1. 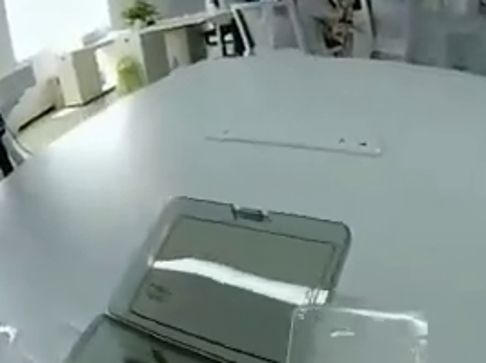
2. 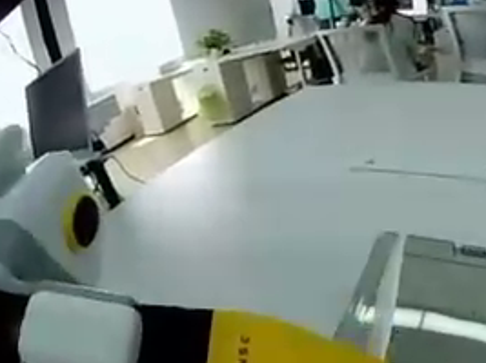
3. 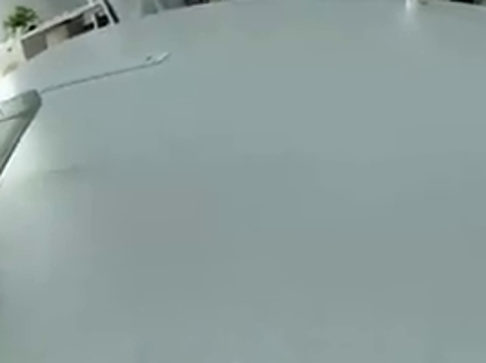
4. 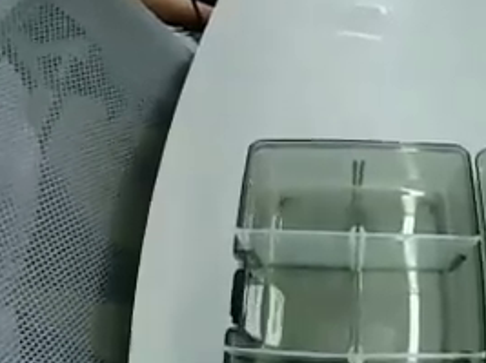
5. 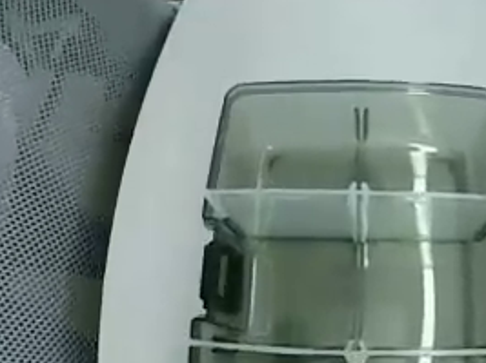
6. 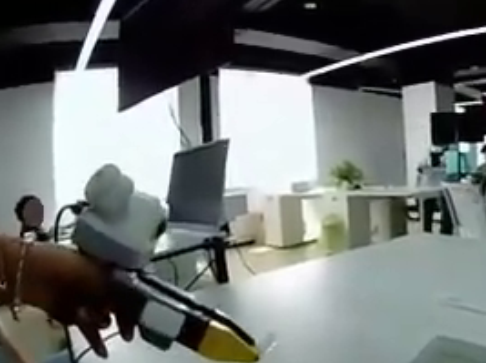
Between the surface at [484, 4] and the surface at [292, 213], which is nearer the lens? surface at [484, 4]
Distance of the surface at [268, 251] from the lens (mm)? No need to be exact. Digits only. 4906
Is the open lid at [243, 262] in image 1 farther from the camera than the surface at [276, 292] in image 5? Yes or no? Yes
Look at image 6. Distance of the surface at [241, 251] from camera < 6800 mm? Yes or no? Yes
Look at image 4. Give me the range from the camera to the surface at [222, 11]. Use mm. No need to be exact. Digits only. 358
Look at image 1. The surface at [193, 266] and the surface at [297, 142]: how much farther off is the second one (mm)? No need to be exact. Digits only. 288
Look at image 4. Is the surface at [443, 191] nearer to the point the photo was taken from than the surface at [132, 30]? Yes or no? Yes
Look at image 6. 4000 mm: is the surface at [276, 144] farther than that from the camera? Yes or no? Yes
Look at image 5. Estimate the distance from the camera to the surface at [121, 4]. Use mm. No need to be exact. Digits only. 259
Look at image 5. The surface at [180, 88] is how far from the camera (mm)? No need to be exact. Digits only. 244
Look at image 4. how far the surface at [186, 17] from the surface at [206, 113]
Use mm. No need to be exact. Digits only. 588
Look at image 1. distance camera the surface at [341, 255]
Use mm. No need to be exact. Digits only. 253
